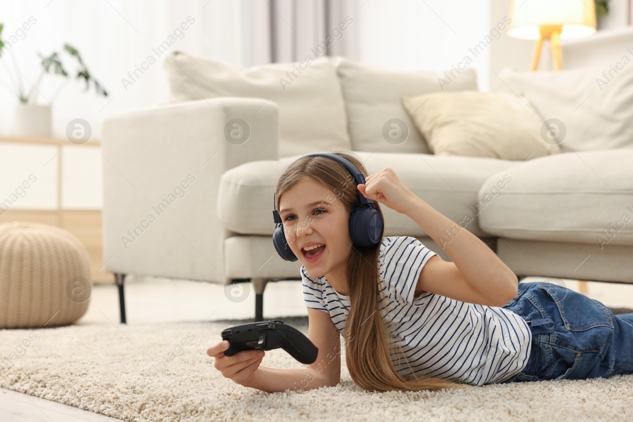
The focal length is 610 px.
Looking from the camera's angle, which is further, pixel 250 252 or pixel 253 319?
pixel 253 319

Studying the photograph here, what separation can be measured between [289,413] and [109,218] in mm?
1389

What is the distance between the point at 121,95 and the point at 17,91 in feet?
1.69

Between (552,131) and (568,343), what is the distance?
1.44 metres

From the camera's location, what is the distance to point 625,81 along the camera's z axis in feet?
7.06

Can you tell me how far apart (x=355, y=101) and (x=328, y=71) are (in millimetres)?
150

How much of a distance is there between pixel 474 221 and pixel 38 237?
129 centimetres

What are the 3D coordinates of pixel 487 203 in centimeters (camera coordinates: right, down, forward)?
(44, -2, 159)

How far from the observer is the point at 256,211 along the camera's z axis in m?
1.50

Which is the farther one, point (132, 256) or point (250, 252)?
point (132, 256)

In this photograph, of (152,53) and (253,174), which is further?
(152,53)

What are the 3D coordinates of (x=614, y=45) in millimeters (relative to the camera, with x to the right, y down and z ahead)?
(1656, -919, 3410)

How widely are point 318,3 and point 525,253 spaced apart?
9.28 ft

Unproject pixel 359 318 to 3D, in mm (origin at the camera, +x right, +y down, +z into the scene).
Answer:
(63, 156, 897)

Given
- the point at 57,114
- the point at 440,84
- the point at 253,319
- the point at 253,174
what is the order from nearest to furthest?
the point at 253,174
the point at 253,319
the point at 440,84
the point at 57,114

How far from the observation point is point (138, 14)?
3375mm

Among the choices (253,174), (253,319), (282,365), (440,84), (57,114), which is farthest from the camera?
(57,114)

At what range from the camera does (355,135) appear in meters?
2.28

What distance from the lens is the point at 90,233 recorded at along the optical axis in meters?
2.99

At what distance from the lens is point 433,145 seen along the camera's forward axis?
2227 millimetres

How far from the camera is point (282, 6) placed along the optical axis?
12.5ft

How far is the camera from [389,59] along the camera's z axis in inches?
156

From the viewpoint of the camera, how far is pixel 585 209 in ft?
4.63
